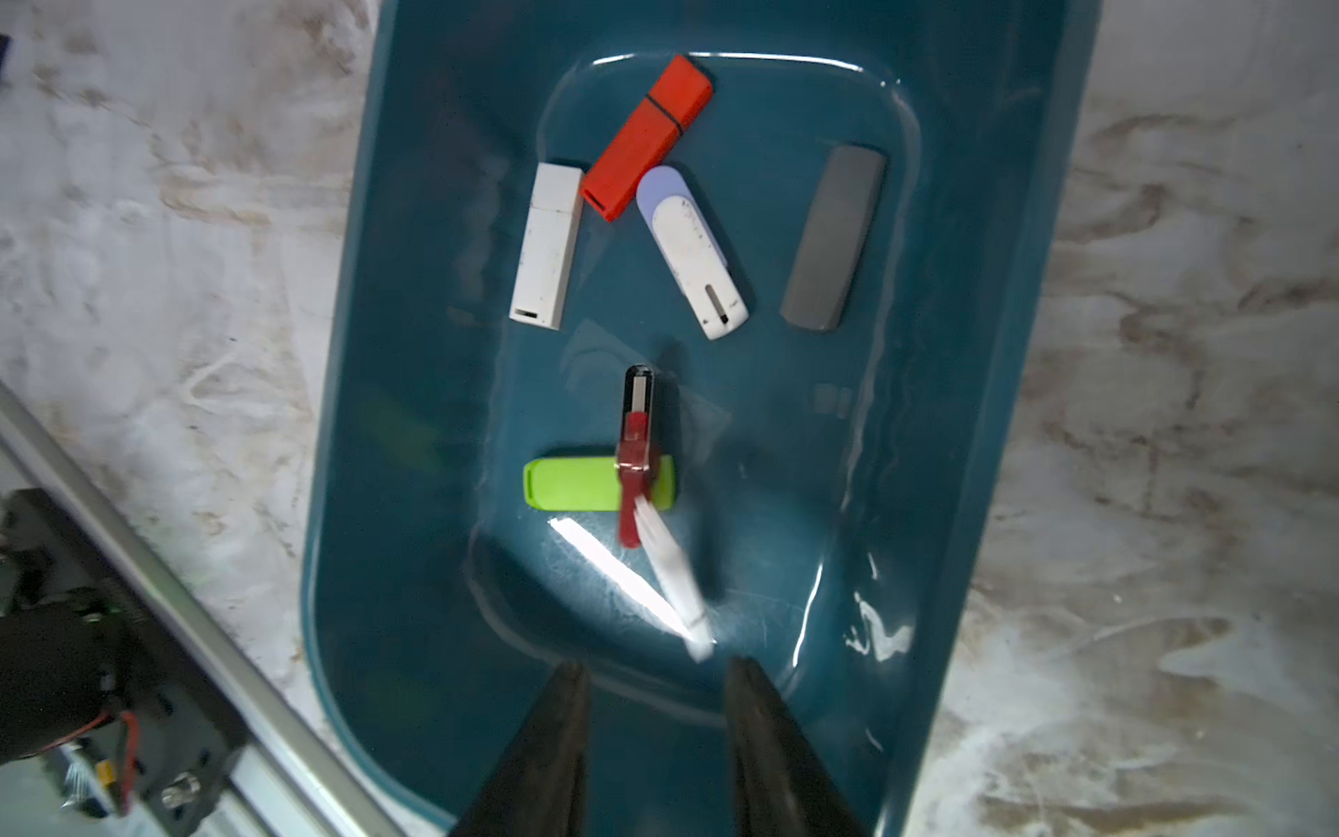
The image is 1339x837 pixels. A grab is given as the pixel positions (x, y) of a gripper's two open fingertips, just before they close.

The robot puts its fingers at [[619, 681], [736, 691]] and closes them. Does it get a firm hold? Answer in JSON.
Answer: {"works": false, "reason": "misses"}

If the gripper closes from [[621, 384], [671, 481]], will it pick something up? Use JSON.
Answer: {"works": false, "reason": "finger_hits_object"}

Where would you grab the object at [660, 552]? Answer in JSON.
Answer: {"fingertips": [[603, 515], [706, 497]]}

